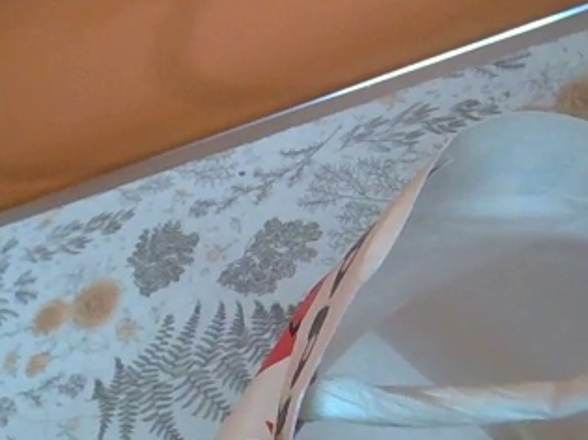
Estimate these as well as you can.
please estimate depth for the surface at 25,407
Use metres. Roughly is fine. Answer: 0.49m
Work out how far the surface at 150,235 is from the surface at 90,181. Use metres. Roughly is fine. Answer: 0.12m
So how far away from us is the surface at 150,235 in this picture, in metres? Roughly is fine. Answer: 0.54m
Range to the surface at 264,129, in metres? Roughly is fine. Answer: 0.57m
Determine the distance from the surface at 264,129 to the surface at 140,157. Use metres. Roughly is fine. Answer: 0.13m
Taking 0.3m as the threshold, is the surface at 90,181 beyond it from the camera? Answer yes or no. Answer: yes
